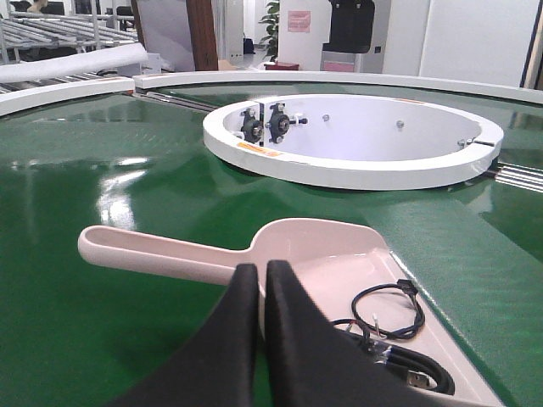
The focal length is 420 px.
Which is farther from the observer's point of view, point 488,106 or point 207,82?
point 207,82

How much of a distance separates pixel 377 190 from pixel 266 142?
20.25 inches

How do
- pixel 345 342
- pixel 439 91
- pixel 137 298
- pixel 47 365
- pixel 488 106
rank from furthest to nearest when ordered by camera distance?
pixel 439 91
pixel 488 106
pixel 137 298
pixel 47 365
pixel 345 342

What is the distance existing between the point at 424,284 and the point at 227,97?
1.036 m

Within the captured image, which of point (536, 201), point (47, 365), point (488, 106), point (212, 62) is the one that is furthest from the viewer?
point (212, 62)

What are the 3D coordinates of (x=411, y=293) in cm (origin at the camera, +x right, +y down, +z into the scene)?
(13.2, 9.5, 36.6)

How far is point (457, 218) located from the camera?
0.544m

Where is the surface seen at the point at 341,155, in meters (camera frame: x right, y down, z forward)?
(0.228, -0.082, 1.165)

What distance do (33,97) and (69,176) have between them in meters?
0.538

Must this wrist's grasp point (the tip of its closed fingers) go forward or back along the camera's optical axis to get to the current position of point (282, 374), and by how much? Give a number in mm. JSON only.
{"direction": "back", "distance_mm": 27}

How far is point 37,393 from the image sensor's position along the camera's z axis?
282 millimetres

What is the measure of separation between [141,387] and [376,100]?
114.7cm

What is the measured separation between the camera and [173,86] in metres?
1.465

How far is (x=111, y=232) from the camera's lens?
302mm

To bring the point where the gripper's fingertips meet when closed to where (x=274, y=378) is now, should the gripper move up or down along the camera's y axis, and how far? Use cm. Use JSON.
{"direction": "down", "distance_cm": 2.0}

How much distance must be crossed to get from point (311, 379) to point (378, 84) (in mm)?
1690

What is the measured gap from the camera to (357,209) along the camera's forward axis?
56.4 cm

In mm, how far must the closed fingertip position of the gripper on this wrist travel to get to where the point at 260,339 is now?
210

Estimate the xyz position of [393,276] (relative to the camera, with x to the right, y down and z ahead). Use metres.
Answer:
(0.131, 0.091, 0.412)

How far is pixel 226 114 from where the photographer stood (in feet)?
2.969

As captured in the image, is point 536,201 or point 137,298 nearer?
point 137,298

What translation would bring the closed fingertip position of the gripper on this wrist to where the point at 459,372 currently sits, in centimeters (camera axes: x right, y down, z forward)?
(14.4, 10.6, 18.3)

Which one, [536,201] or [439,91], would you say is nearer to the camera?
[536,201]

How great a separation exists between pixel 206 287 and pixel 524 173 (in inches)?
23.90

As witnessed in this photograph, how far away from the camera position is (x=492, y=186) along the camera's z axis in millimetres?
653

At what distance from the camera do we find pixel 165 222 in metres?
0.521

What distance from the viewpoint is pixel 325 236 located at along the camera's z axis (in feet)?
1.414
